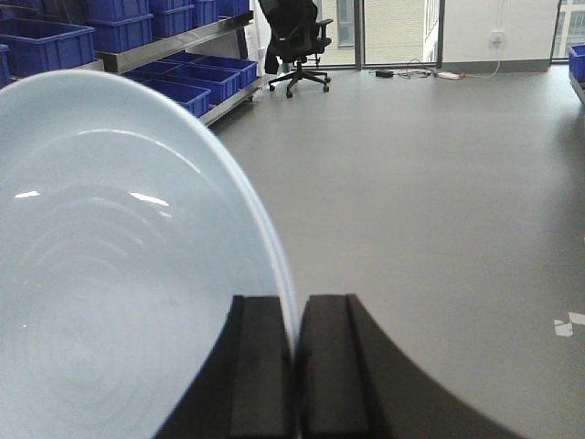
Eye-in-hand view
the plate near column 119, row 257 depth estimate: 20.7 cm
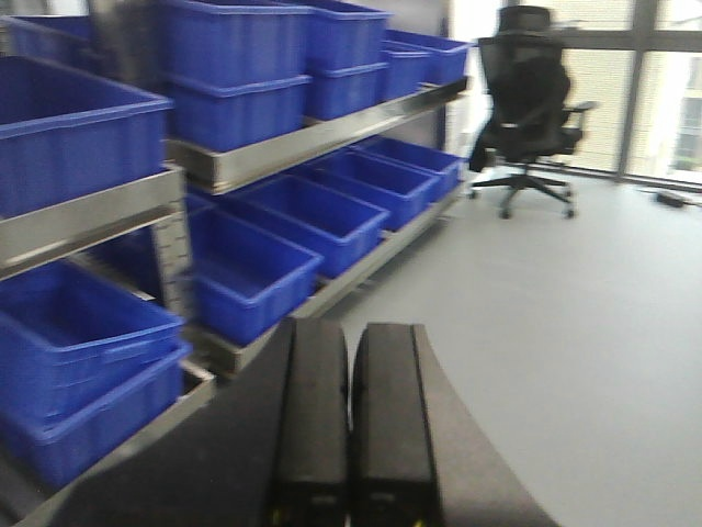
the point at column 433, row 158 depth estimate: 297.5 cm
